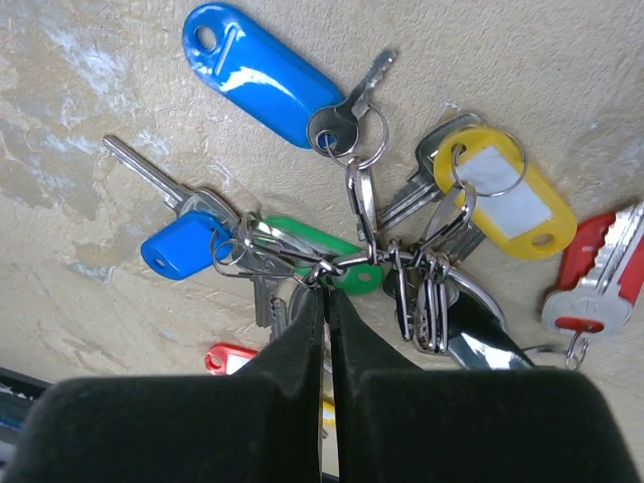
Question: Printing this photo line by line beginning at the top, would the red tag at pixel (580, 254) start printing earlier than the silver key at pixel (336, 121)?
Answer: no

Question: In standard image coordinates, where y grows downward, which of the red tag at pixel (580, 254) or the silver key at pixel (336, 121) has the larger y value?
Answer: the red tag

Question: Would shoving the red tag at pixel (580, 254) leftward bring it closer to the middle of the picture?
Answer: yes

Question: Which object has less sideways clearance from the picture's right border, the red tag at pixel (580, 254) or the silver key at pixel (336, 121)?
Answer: the red tag

